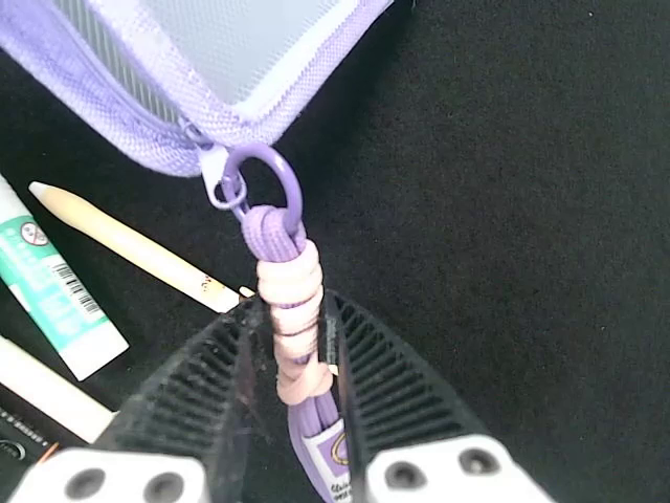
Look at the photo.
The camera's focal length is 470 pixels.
Operator: Based on this photo, what's the distance between the zipper pull strap at <286, 283> and the surface at <564, 280>?
Robot: About 6.9 inches.
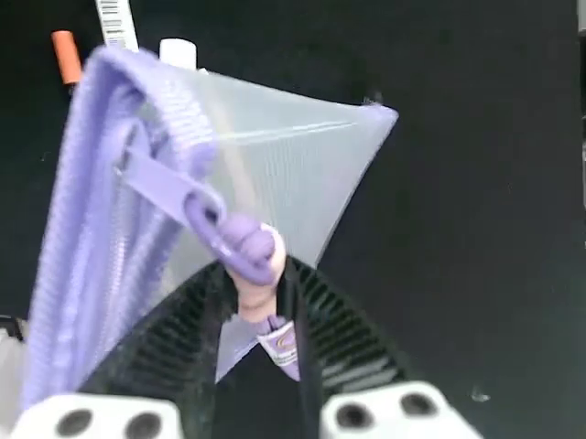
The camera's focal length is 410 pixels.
Operator: Based on this photo, what's the distance between the surface at <428, 250> and the surface at <565, 277>?
Robot: About 6.7 inches.
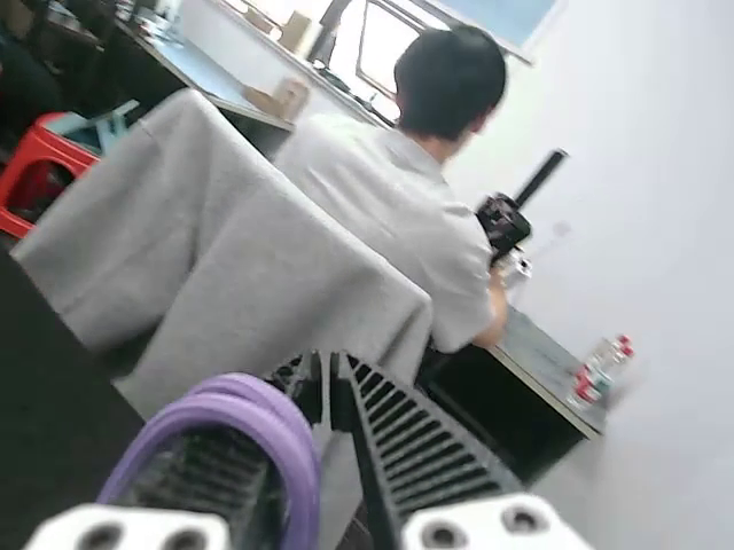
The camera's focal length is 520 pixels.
Operator: Based on this photo, what's the distance between the surface at <403, 197> and the grey-covered chair at <219, 264>?
Robot: About 12.8 inches.
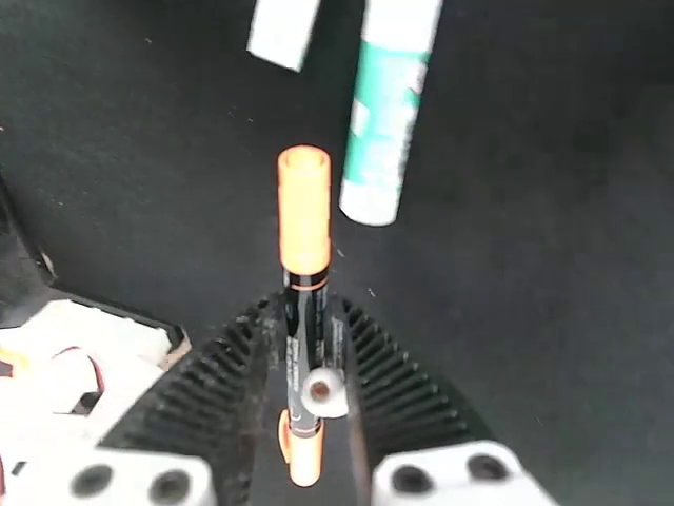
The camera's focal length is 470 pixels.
Operator: Based on this photo, what's the distance between the orange-capped black pen at <303, 211> and the teal-and-white stick at <384, 117>?
Robot: About 2.6 inches.
